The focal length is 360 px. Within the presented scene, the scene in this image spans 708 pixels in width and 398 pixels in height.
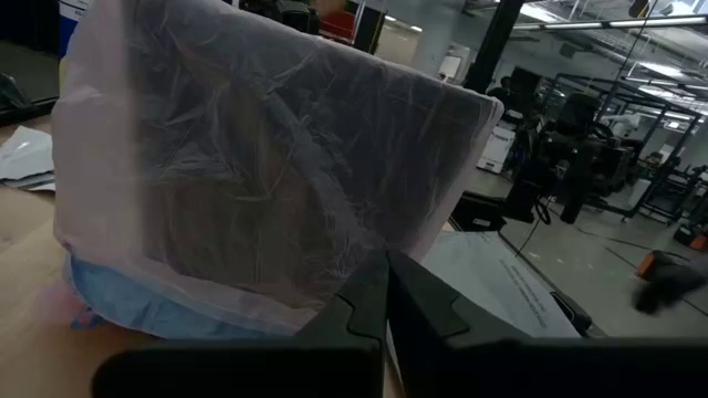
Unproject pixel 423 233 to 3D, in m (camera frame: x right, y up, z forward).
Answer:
(0.036, -0.017, 0.195)

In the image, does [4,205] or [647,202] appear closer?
[4,205]

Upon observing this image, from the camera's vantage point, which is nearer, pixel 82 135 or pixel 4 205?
pixel 82 135

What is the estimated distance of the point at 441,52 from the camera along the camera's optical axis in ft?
13.897

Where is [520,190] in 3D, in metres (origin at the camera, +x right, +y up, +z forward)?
(0.416, 0.029, 0.903)

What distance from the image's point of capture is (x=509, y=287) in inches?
16.68

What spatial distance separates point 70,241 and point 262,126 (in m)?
0.143

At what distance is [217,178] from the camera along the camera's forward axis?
18.9 centimetres

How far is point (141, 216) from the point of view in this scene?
20.0cm

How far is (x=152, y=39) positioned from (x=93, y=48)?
0.105 ft

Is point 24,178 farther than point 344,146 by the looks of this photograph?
Yes

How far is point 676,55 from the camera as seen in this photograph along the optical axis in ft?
13.253

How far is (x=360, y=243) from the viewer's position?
0.651 feet

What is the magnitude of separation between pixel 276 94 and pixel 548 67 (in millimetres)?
5265

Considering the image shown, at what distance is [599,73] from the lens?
4.353 m

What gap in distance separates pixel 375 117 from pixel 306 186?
0.162ft

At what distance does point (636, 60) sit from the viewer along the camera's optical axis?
4199mm
